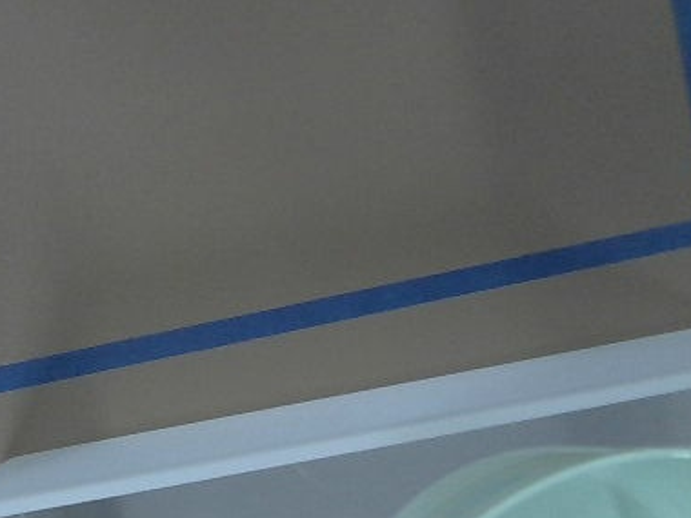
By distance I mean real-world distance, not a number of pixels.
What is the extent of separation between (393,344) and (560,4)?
0.120 meters

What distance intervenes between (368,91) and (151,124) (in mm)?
69

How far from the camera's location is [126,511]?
26.8 centimetres

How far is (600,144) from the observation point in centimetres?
28.4

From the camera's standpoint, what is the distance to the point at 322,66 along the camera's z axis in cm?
27.2

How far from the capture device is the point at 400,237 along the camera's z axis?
275mm

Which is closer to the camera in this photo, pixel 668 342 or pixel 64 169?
pixel 64 169

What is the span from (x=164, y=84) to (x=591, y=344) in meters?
0.163

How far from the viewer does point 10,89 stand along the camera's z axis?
26.0cm

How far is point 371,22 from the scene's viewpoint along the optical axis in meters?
0.274

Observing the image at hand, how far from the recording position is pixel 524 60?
280 mm

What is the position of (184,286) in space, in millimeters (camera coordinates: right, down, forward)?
(-51, 9, 267)

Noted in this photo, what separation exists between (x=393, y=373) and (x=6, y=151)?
0.143 metres

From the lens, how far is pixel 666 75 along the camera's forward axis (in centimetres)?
28.7

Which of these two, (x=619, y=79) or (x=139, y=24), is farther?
(x=619, y=79)

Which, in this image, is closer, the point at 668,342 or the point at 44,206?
the point at 44,206

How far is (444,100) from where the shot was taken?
27.7 cm

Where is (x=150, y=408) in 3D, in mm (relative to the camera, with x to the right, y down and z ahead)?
(-64, 49, 271)

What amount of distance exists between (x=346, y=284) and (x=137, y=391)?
7.7 centimetres

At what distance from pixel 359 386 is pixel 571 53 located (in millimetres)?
126

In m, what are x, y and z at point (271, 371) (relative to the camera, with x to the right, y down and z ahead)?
(-0.024, 0.037, 0.275)
